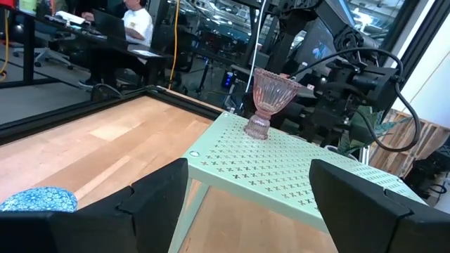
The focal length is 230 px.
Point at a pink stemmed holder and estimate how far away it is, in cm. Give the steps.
Position in the image: (275, 90)
Endpoints: (253, 137), (278, 75)
Size in pixels = sqrt((278 - 253)^2 + (137 - 75)^2) = 67 px
Actual size: about 9.1 cm
Distance from the camera = focal length * actual size / size in pixels = 230 * 9.1 / 67 = 31.2 cm
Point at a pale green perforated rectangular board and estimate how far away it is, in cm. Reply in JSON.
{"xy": [256, 168], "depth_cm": 24.0}
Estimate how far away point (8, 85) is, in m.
2.295
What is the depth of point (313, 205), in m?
0.209
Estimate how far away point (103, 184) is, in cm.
33.4
